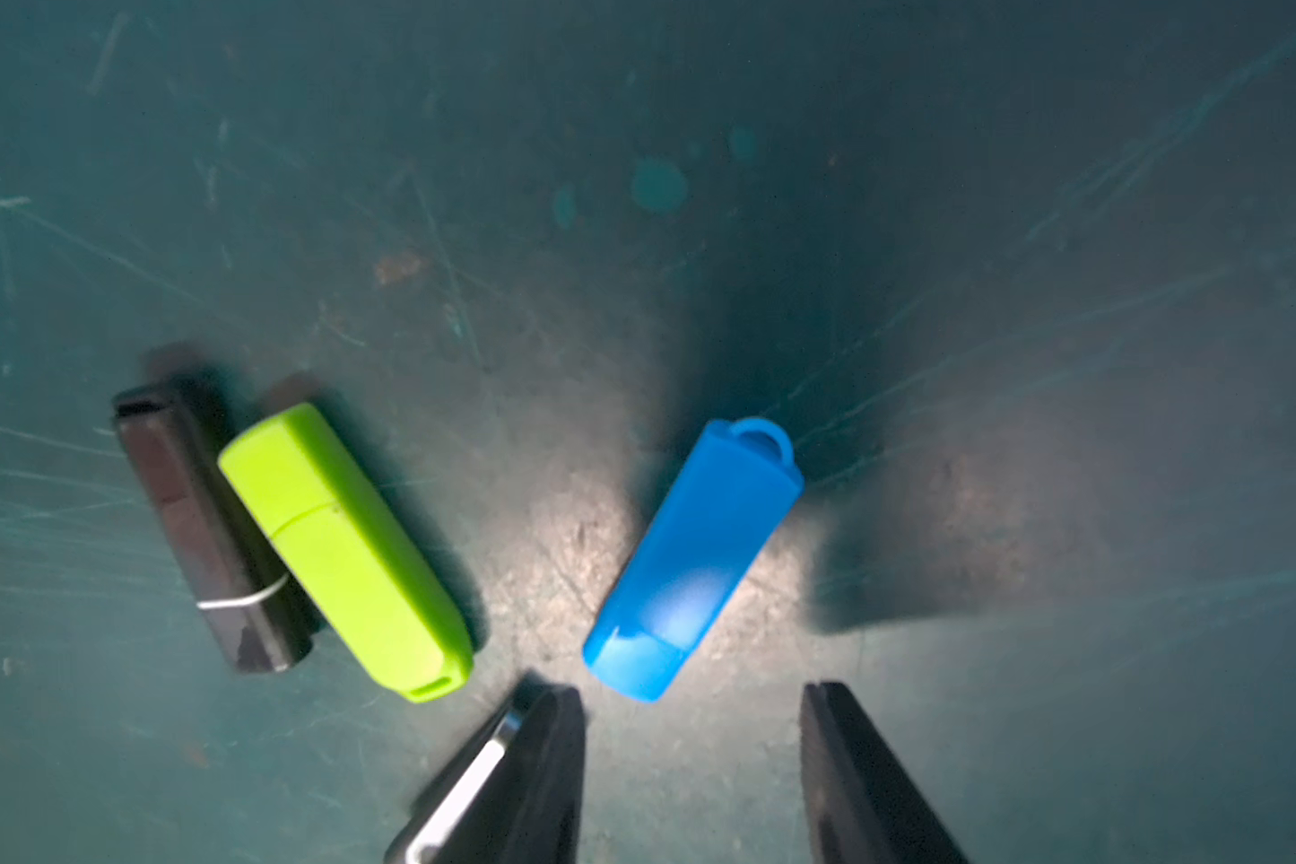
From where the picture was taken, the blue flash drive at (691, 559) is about 10.0 cm away.
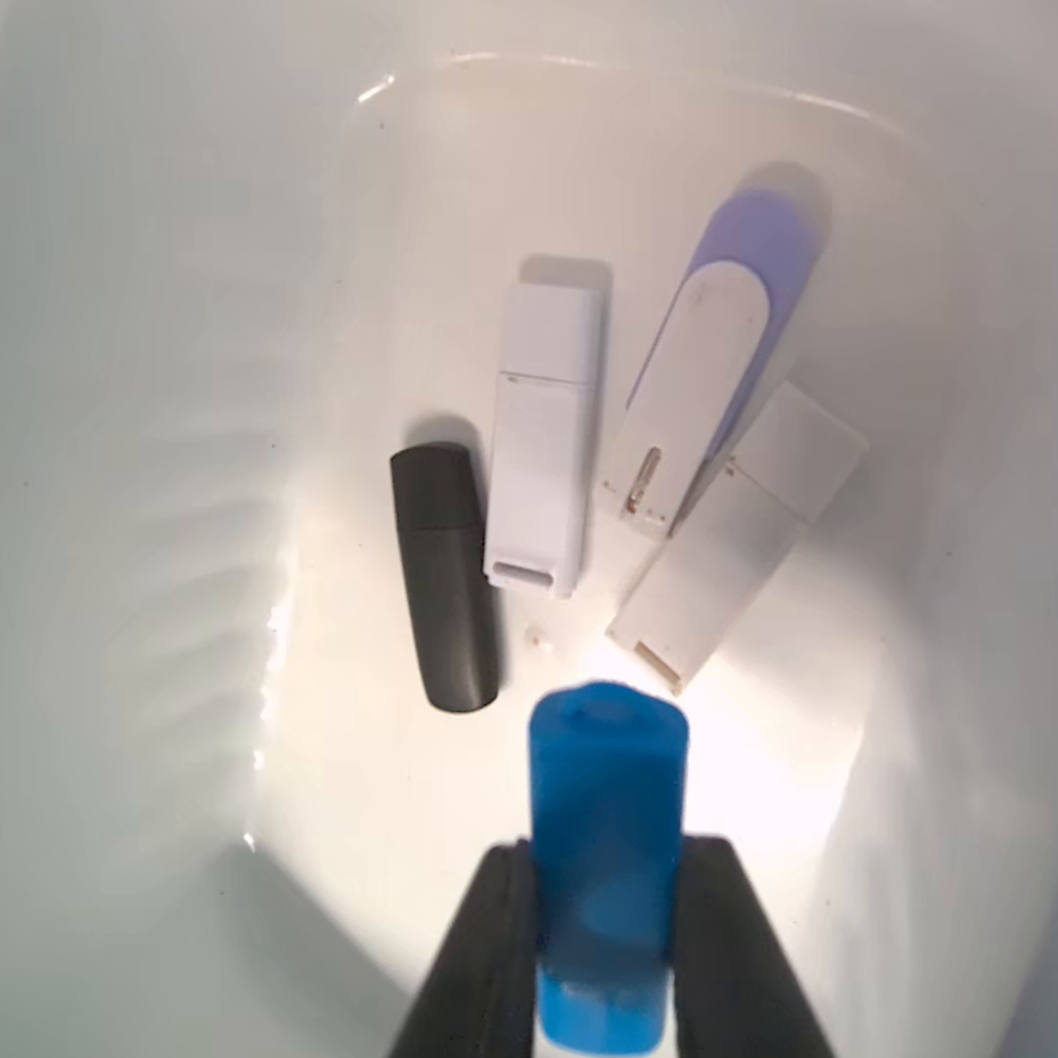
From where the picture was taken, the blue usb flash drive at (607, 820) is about 8.3 cm away.
